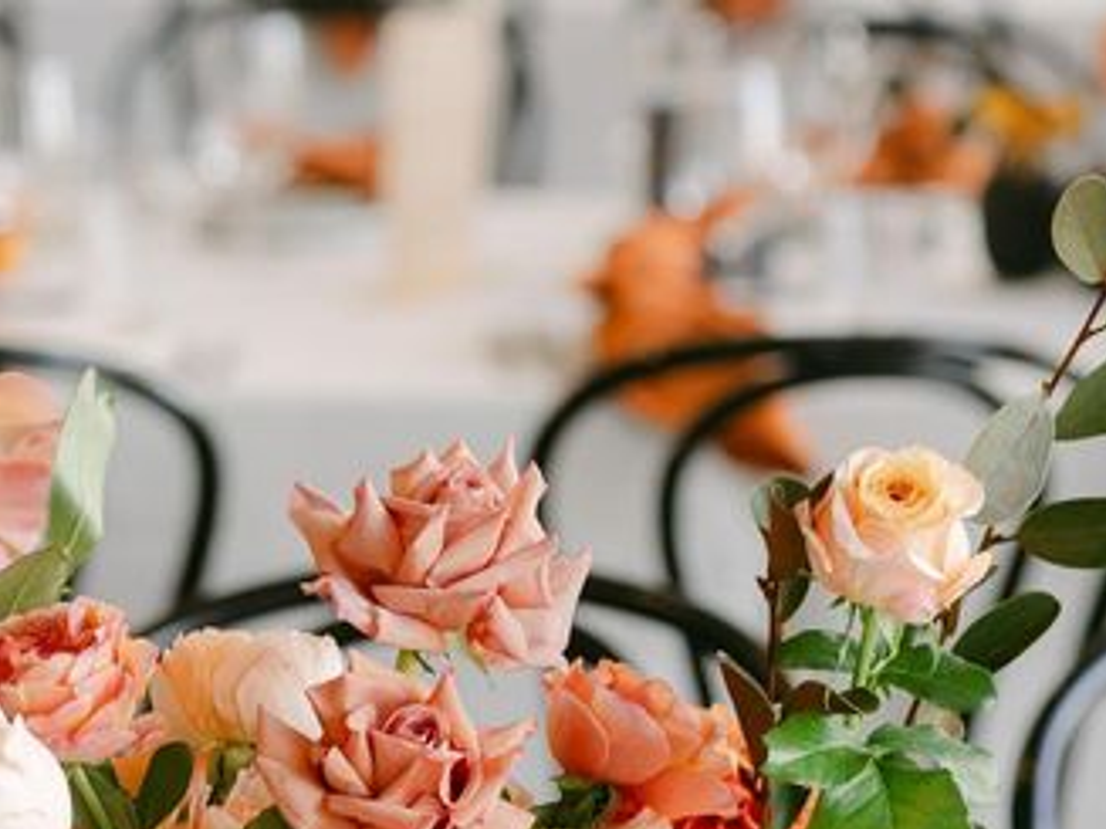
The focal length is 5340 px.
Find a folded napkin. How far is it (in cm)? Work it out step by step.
Location: (688, 316)
Edges: (630, 231), (769, 472)
Size in pixels = √((769 − 630)² + (472 − 231)²) = 278 px
Physical size ≈ 19.9 cm
Depth = focal length × physical size ÷ size in pixels = 5340 × 19.9 ÷ 278 = 382.3 cm
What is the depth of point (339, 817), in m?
1.761
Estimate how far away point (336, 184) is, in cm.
480.9
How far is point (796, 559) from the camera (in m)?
1.837
